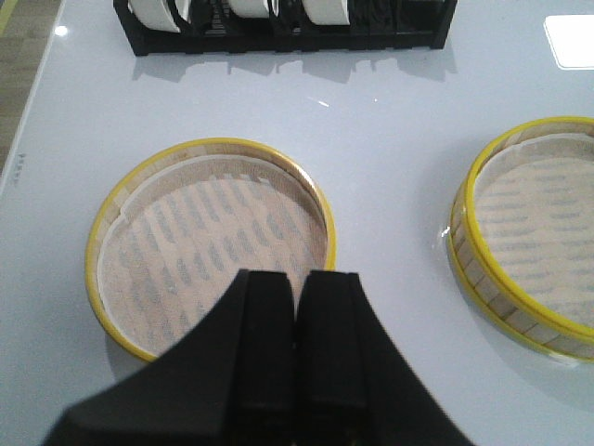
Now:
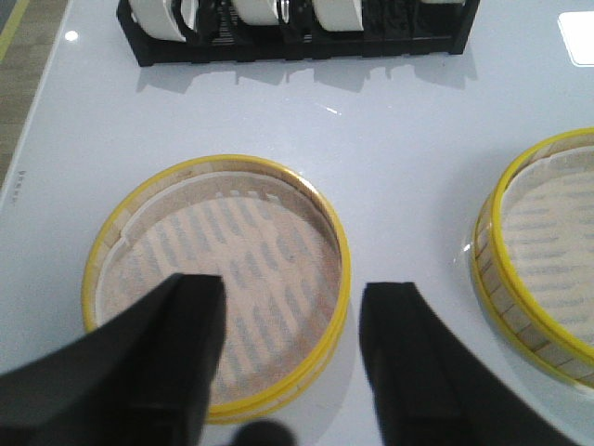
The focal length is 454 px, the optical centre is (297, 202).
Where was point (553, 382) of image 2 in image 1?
[521, 348]
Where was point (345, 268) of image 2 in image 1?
[331, 243]
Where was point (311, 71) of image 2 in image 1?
[300, 62]
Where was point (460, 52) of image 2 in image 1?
[441, 47]
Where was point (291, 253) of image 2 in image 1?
[281, 230]
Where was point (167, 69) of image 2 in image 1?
[162, 58]
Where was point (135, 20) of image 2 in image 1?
[130, 11]
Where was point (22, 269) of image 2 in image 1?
[23, 247]
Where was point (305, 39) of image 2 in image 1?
[294, 32]
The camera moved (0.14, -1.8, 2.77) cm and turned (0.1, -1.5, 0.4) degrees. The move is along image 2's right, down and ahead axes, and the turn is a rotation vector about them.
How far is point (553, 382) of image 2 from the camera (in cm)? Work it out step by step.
In image 1: (521, 348)
Lens distortion: small
With the camera's turn undone = (521, 348) rotated by (-0.1, 1.5, -0.4) degrees = (537, 349)
Disparity in y = 349 - 382 = -33 px
Pixels from centre = 349 - 202 = 147 px
Depth = (focal length * move down - pixels from centre * move ahead) / disparity = (454 * (-1.8) - 147 * 2.77) / (-33) = (-817.2 - 407.19) / (-33) = -1224.39 / (-33) = 37.1 cm
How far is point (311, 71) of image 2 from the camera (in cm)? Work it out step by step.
In image 1: (300, 62)
Lens distortion: small
With the camera's turn undone = (300, 62) rotated by (-0.1, 1.5, -0.4) degrees = (311, 63)
Disparity in y = 63 - 71 = -8 px, too small to triangulate
Depth ≈ 55.7 cm
